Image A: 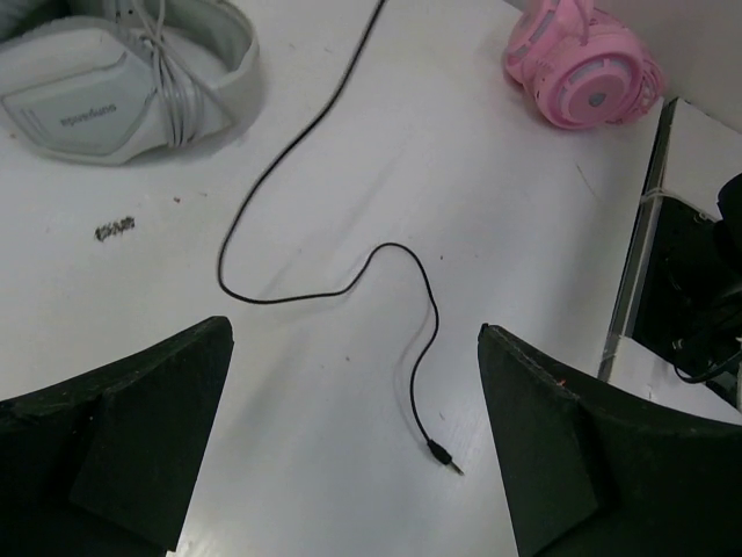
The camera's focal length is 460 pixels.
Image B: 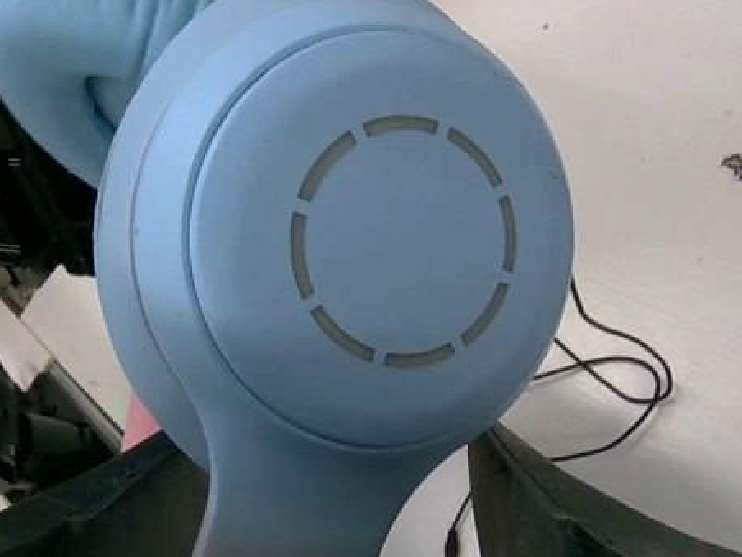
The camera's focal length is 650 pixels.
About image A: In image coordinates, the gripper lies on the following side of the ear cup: left.
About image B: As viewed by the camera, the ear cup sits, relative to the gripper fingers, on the left.
